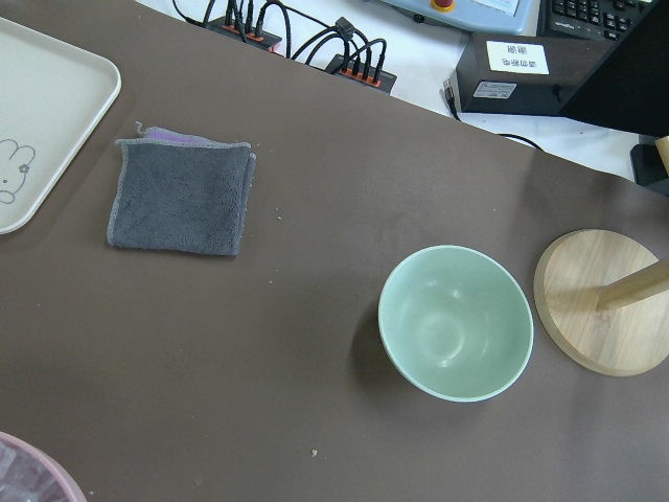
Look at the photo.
Distance from the surface at column 180, row 230 to the surface at column 192, row 159 in m? Round it. Return JSON.
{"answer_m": 0.08}

Estimate the distance that separates the surface at column 94, row 356 and the surface at column 455, row 276. (Unit: m) Round it. Return JSON.
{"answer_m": 0.33}

0.87 meters: is the surface at column 325, row 415 farther than that from the camera? Return JSON.
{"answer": false}

Please tell me the depth of the surface at column 653, row 331 as seen from the camera. (Unit: m) Round it. Return JSON.
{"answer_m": 0.47}

Camera-to-surface at column 653, row 280 range in m? Round it. Return JSON.
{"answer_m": 0.41}

From the camera's viewpoint, is the surface at column 94, row 356 closer in than the surface at column 192, row 159? Return JSON.
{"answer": true}

